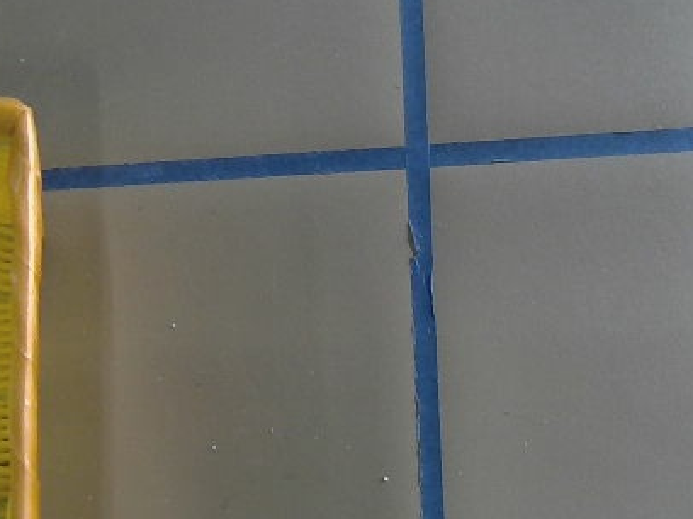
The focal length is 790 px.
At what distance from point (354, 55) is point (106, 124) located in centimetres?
11.8

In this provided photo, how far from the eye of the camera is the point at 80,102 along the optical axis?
0.375 m

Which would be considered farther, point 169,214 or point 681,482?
point 169,214

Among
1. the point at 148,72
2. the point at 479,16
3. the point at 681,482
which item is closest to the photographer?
the point at 681,482

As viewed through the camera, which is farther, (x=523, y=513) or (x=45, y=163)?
(x=45, y=163)

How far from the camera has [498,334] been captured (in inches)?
13.39

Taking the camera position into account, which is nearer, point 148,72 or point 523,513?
point 523,513

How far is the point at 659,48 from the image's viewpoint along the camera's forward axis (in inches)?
13.16

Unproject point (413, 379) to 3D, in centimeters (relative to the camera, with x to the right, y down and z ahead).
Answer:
(3.0, 5.3, 34.5)

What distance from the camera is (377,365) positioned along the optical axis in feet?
1.140

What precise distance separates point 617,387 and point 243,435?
6.54 inches

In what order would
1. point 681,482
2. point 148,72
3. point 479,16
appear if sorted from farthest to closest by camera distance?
point 148,72, point 479,16, point 681,482

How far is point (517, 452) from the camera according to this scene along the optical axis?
33.6cm

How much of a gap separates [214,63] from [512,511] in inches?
9.47

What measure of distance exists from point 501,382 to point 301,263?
4.07 inches

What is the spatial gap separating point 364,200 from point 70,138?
140 mm

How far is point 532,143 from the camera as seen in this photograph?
34.1cm

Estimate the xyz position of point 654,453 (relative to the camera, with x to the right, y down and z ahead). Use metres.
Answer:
(0.132, 0.084, 0.327)

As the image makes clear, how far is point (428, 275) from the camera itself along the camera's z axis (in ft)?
1.135

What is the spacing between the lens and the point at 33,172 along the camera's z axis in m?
0.309

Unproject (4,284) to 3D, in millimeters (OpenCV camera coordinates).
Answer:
(-154, 11, 369)

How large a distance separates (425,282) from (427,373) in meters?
0.041

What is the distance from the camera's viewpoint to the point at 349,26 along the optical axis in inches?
14.04
